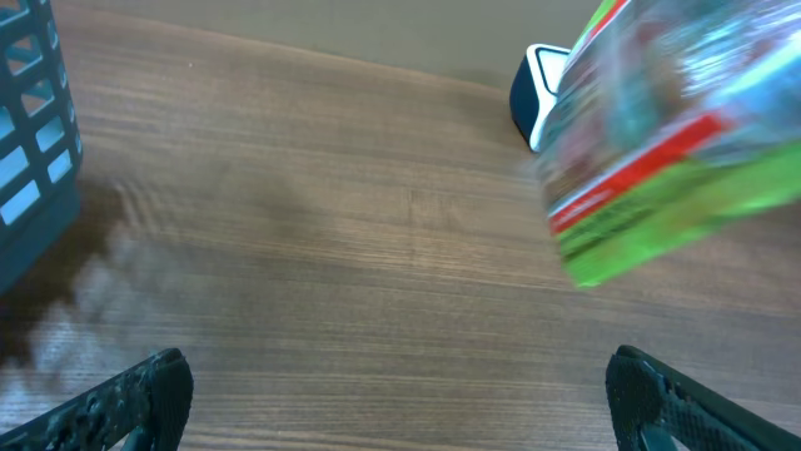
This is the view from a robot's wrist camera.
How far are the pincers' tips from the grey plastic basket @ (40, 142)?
242 mm
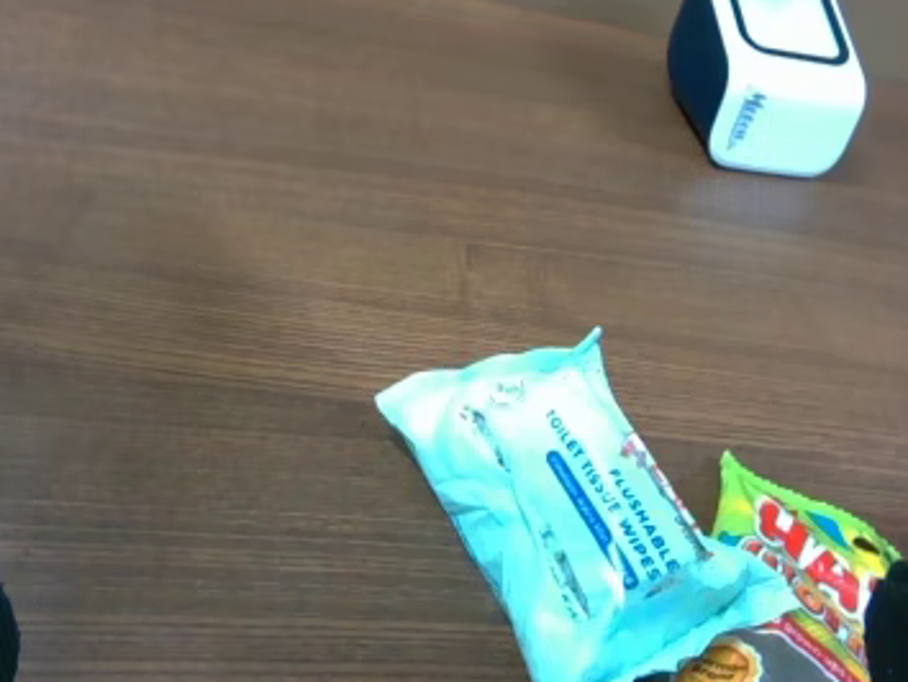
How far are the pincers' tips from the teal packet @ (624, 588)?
139 mm
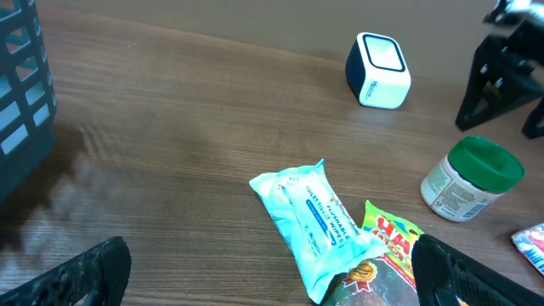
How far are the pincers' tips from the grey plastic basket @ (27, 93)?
243 mm
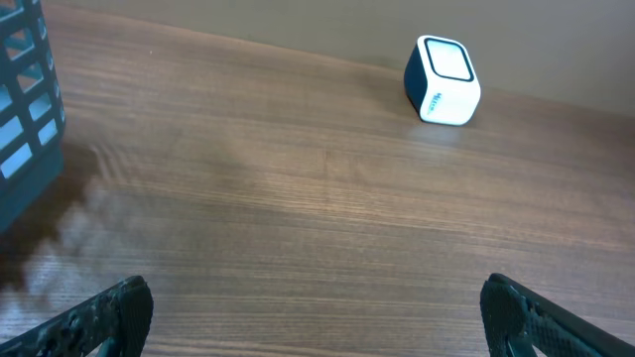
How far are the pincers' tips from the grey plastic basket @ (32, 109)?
241 mm
